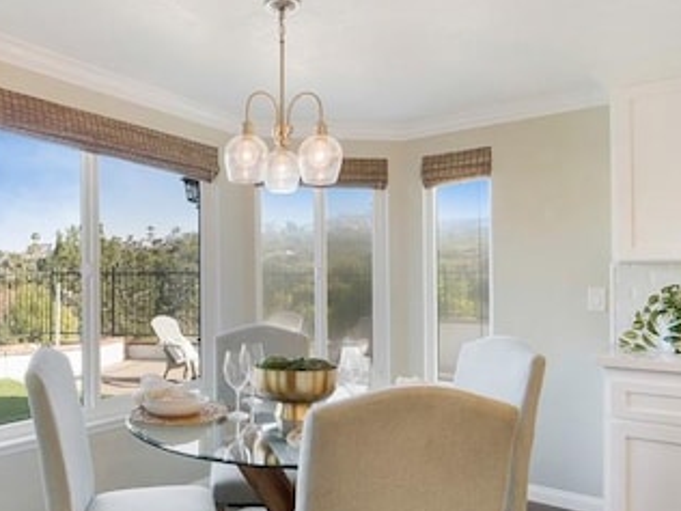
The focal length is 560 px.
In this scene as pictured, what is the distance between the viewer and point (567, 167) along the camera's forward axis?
366 cm

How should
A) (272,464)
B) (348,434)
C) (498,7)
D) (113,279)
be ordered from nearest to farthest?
(348,434) < (272,464) < (498,7) < (113,279)

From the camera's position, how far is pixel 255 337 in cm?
287

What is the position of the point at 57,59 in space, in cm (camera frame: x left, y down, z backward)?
(135, -93, -245)

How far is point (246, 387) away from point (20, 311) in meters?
1.20

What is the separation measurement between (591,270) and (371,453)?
2.66 meters

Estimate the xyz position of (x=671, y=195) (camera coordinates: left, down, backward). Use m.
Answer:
(-1.54, -0.28, -3.17)

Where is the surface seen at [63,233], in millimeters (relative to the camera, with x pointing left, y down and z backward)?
(1429, -113, -2626)

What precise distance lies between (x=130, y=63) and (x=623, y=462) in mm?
3019

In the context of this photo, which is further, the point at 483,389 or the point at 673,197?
the point at 673,197

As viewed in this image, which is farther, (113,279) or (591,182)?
(591,182)

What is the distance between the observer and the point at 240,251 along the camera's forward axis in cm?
371

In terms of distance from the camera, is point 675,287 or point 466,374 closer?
point 466,374

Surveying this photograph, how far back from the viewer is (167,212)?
327cm

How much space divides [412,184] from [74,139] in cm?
233

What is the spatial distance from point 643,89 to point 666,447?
1729mm

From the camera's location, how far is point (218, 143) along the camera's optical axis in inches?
143

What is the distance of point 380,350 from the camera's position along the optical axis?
3.95 m

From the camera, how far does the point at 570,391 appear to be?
3.62 meters

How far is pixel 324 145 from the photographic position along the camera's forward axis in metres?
2.13

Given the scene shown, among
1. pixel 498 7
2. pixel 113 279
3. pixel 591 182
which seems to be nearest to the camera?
pixel 498 7

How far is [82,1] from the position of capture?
6.53 feet

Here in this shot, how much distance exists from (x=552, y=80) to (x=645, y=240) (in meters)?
0.95
